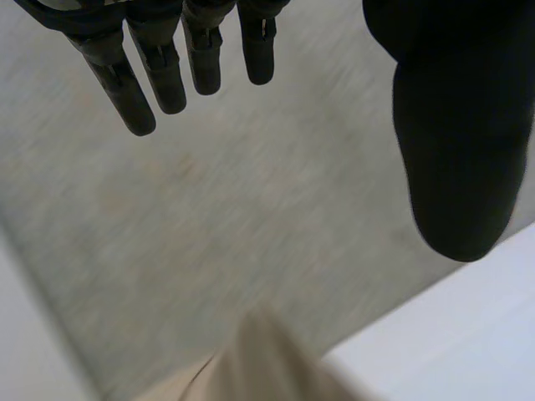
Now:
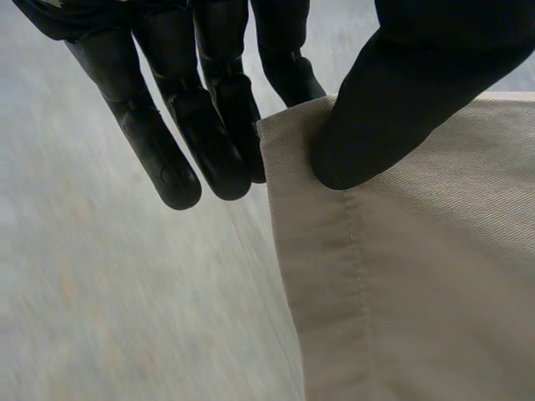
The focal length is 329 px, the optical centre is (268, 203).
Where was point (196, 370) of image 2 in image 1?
[237, 171]
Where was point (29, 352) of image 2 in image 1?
[70, 168]
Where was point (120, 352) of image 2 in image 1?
[157, 160]
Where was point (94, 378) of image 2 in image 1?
[137, 186]
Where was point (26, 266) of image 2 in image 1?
[37, 85]
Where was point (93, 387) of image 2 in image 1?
[139, 194]
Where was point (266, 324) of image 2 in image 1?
[306, 120]
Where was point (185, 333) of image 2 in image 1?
[219, 137]
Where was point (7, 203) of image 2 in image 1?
out of view
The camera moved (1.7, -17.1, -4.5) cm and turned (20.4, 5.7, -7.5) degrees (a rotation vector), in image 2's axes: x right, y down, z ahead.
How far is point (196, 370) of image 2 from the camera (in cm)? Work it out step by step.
In image 1: (237, 171)
Lens distortion: small
Without the rotation = (237, 171) rotated by (-20.4, -5.7, 7.5) degrees = (199, 284)
Disparity in y = 284 - 370 = -86 px
Pixels from centre = 284 - 203 = 81 px
Depth = (focal length · move down - pixels from centre · move ahead) / disparity = (329 · (-17.1) - 81 · (-4.5)) / (-86) = (-5625.9 - (-364.5)) / (-86) = -5261.4 / (-86) = 61.2 cm
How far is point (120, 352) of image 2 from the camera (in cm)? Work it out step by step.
In image 1: (157, 160)
Lens distortion: small
Without the rotation = (157, 160) rotated by (-20.4, -5.7, 7.5) degrees = (117, 262)
Disparity in y = 262 - 352 = -90 px
Pixels from centre = 262 - 203 = 59 px
Depth = (focal length · move down - pixels from centre · move ahead) / disparity = (329 · (-17.1) - 59 · (-4.5)) / (-90) = (-5625.9 - (-265.5)) / (-90) = -5360.4 / (-90) = 59.6 cm
